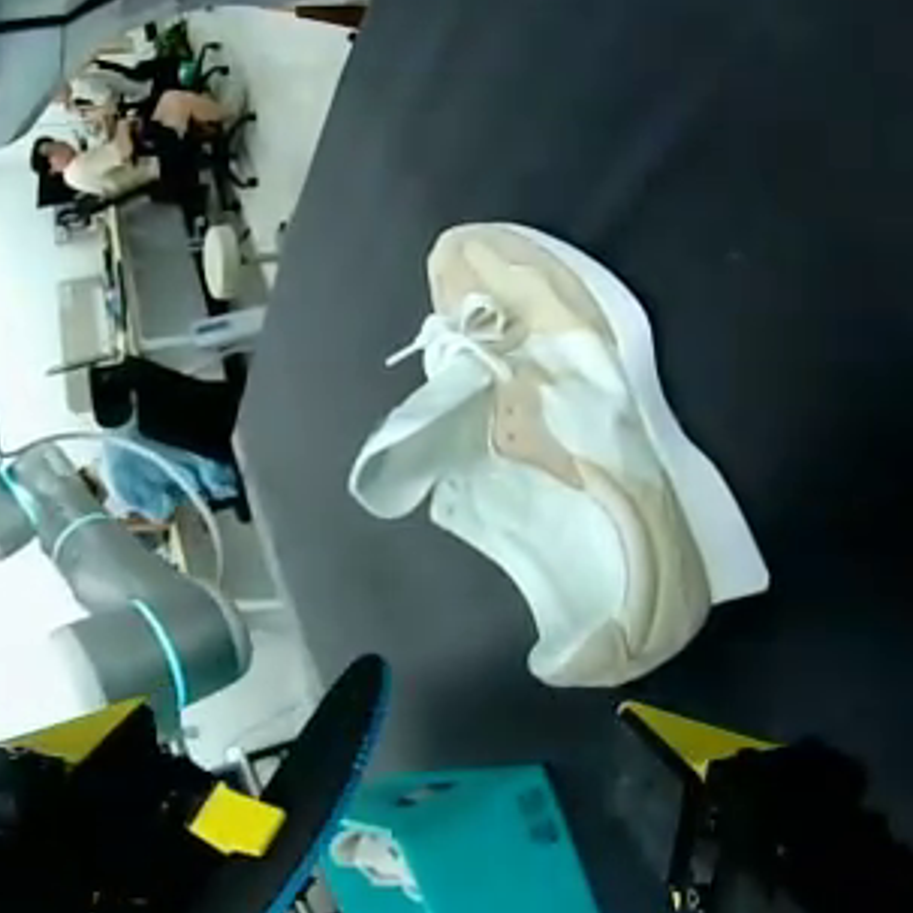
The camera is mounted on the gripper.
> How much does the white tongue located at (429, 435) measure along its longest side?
8 centimeters.
